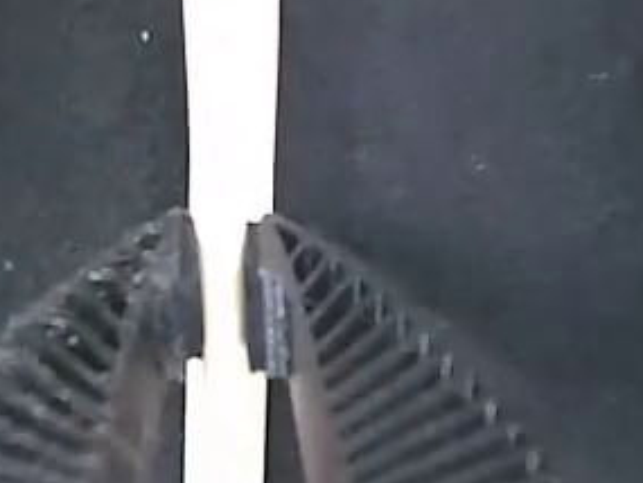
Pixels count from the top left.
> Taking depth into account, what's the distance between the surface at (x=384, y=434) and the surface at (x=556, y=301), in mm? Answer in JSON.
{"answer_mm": 69}
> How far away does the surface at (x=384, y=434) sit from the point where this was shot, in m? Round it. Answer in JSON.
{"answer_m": 0.10}
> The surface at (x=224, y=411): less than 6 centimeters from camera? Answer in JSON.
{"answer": false}
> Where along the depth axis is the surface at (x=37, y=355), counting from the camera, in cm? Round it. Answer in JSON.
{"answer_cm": 10}
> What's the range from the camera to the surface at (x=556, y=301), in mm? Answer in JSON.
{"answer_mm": 161}
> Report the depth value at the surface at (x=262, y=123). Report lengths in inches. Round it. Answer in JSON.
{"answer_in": 6}
